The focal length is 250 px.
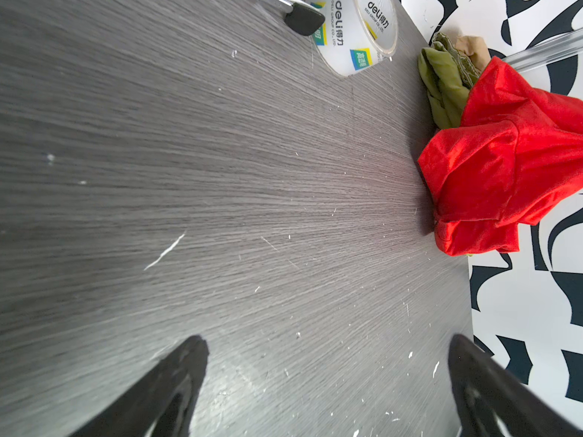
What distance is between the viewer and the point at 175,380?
8.3 cm

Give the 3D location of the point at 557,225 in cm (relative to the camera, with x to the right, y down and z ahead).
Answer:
(63.5, 1.6, 52.1)

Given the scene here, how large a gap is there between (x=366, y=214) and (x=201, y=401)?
0.684 feet

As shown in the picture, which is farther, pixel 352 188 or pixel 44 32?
pixel 352 188

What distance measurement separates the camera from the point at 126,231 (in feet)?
0.415

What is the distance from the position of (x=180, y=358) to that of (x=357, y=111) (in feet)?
0.872

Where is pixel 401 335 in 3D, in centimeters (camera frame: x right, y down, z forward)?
(14.8, 14.5, 32.0)

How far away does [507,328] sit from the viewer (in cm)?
60.4

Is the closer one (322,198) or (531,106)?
(322,198)

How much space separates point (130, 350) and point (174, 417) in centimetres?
5.3

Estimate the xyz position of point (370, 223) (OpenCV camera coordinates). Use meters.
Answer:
(0.092, 0.005, 0.278)

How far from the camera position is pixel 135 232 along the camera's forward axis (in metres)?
0.129

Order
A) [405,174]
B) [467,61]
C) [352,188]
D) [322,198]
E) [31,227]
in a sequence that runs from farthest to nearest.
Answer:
[467,61], [405,174], [352,188], [322,198], [31,227]

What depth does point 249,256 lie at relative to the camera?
17.0cm

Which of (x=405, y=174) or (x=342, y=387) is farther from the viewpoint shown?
(x=405, y=174)

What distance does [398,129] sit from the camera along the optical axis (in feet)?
1.130

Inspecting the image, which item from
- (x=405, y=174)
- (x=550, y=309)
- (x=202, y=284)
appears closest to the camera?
(x=202, y=284)

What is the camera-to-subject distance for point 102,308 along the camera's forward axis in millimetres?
120

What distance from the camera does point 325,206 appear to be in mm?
225

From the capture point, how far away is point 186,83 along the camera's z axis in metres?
0.147

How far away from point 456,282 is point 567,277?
0.918 ft

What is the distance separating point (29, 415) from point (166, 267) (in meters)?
0.062

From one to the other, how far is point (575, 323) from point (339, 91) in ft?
2.446
